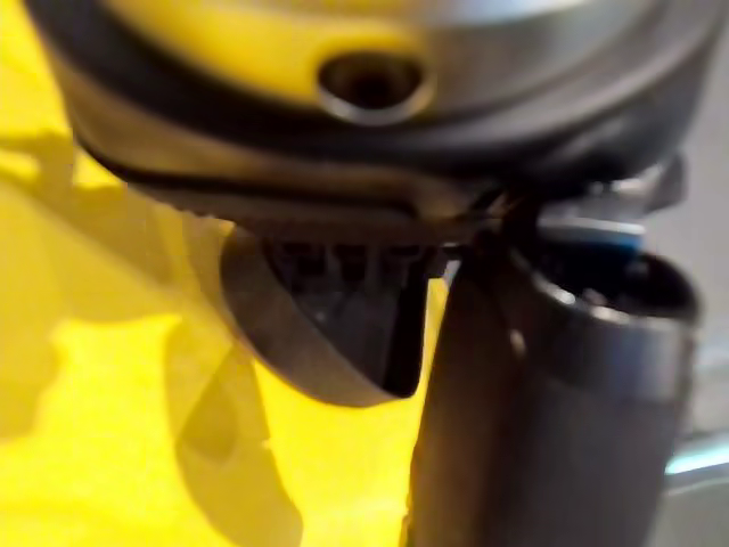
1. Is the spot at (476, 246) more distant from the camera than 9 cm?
no
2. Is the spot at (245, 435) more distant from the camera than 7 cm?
yes
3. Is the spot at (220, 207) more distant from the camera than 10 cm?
no
